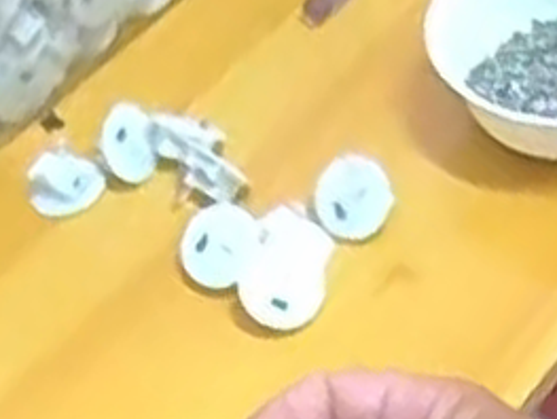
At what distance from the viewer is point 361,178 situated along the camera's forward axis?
1.920ft

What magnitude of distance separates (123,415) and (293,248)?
3.62 inches

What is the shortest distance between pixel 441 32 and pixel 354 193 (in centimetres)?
10.2

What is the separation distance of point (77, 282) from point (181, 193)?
0.057 meters

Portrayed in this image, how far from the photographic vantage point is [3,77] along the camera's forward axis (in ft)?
2.089

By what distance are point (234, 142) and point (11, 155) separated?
16.7 cm

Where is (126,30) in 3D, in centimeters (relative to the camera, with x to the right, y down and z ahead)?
(-7.2, -8.5, 69.8)

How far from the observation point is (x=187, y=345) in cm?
57.8

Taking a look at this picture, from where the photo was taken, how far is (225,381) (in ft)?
1.833

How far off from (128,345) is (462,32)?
202mm

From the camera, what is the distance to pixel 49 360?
1.971ft

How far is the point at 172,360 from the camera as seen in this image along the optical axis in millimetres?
576

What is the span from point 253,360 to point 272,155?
24.4 cm

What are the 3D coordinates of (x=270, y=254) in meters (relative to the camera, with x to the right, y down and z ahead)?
(-0.003, 0.018, 0.568)

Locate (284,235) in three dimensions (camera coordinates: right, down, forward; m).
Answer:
(0.003, 0.010, 0.572)

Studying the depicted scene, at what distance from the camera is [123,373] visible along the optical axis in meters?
0.584

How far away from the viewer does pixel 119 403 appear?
575 mm

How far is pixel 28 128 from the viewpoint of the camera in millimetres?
669
